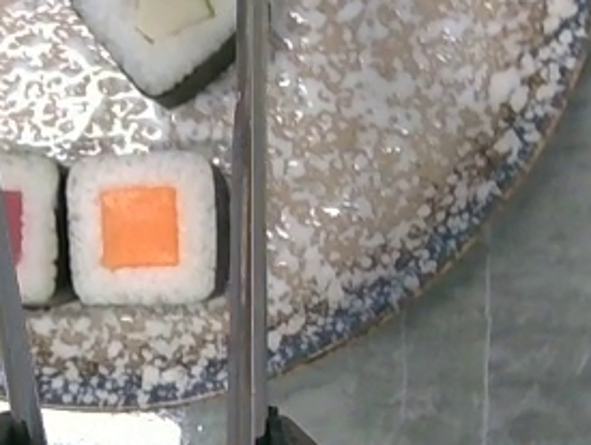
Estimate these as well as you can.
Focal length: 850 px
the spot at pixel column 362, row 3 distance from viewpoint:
24.2cm
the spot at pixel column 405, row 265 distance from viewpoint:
22.7cm
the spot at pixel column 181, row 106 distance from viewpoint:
24.4cm
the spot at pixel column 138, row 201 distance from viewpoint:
22.2cm
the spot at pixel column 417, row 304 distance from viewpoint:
24.6cm
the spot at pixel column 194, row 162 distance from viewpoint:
22.2cm
